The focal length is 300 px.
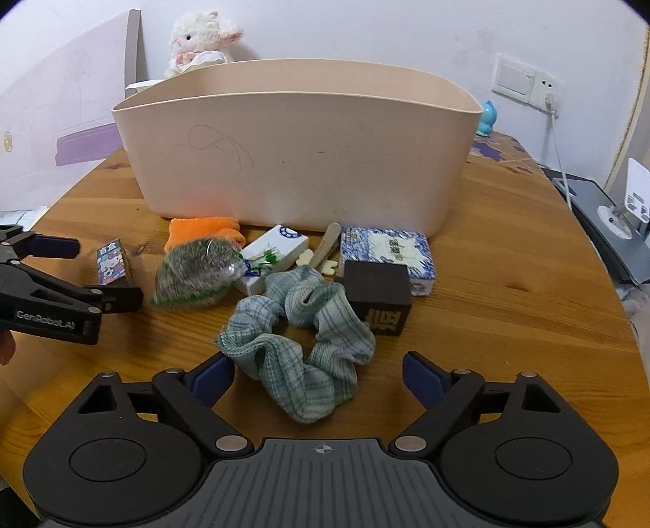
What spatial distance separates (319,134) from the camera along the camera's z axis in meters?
0.161

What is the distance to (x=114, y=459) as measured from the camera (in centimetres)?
4.4

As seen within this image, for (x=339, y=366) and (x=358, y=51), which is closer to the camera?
(x=339, y=366)

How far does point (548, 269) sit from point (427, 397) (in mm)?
211

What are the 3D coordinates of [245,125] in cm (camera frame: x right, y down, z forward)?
(-4.5, -9.6, 16.0)

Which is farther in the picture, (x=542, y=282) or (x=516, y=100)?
(x=516, y=100)

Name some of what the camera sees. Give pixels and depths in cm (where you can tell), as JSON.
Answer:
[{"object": "cable", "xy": [549, 97]}, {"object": "white box", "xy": [288, 246], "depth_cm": 20.8}, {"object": "green plaid scrunchie", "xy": [300, 345]}, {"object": "dark brown box", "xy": [377, 297], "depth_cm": 15.9}, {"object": "blue-patterned box", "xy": [385, 252], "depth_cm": 19.5}, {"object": "orange cloth", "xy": [202, 228], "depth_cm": 20.7}]

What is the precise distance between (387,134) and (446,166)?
0.046 metres

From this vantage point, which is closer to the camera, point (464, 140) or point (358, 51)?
point (464, 140)

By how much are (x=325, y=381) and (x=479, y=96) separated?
1.987 ft

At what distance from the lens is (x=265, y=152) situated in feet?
0.575

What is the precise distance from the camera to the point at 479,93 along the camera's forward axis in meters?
0.448

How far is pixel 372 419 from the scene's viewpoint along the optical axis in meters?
0.145

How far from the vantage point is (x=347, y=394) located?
0.477ft

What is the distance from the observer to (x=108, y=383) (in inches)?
2.86

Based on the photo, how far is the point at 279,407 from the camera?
14.8 cm

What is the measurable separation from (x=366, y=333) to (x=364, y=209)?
3.75 inches

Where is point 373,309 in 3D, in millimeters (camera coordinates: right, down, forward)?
(28, 12, 161)
